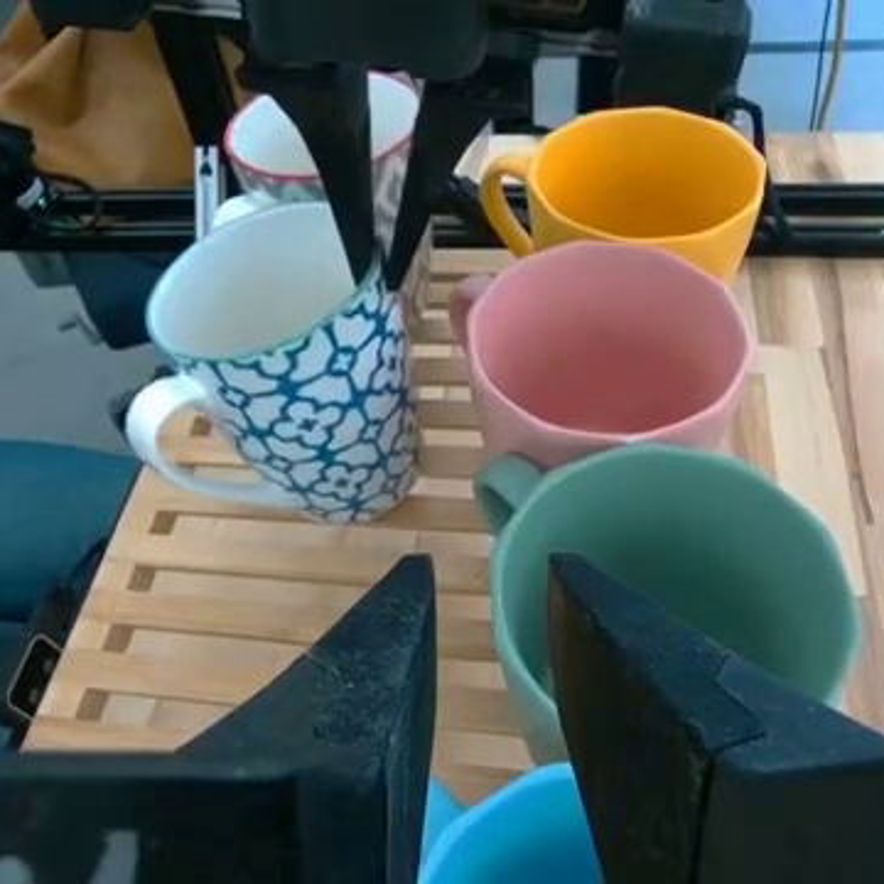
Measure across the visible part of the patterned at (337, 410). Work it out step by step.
True span ≈ 6.5 cm
Edge pixels: (242, 453), (408, 379)
Span in pixels = sqrt((408 - 242)^2 + (453 - 379)^2) = 182 px
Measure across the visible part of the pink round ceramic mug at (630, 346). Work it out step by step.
True span ≈ 8.8 cm
Edge pixels: (470, 366), (750, 332)
Span in pixels = sqrt((750 - 470)^2 + (366 - 332)^2) = 282 px
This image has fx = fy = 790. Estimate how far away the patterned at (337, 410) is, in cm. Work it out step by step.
Depth = focal length * true span / span in pixels = 790 * 6.5 / 182 = 28.2 cm
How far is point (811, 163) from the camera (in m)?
0.717
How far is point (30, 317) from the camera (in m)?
1.914
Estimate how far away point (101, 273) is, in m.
1.055
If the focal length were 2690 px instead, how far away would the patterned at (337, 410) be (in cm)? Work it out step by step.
Depth = focal length * true span / span in pixels = 2690 * 6.5 / 182 = 96.1 cm
